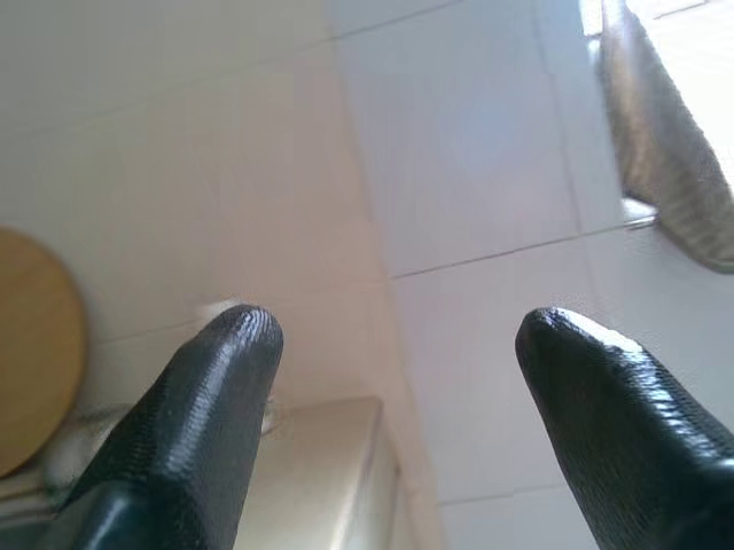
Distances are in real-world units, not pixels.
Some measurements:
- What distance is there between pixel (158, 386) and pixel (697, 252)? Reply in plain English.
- The distance separating pixel (158, 386) and pixel (697, 252) is roughly 19.5in.
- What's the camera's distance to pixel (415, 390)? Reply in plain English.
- The image puts pixel (415, 390) at a depth of 20.2in.
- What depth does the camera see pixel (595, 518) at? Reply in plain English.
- Seen from the camera, pixel (595, 518) lies at a depth of 2.9in.
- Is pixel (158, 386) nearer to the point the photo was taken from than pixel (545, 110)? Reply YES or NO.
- YES.
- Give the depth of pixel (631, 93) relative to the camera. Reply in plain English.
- The camera is separated from pixel (631, 93) by 17.2in.
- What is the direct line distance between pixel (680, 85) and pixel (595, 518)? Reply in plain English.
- As the crow flies, pixel (680, 85) to pixel (595, 518) is 19.7in.
